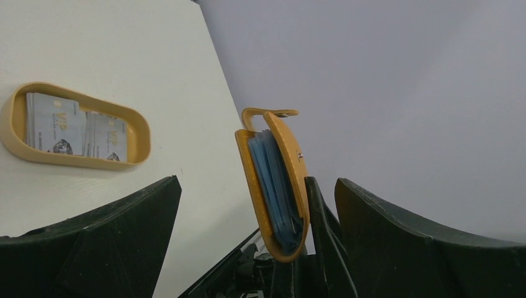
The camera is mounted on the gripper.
Operator: Which side edge of the image, right or left, would the oval tray seen at (13, 122) reach if pushed sideways along the longest route out?
[A] right
[B] left
Robot: A
Operator: In a left-to-right mirrored copy of this picture, which half holds the oval tray seen at (13, 122): left or right?
[A] left
[B] right
Robot: B
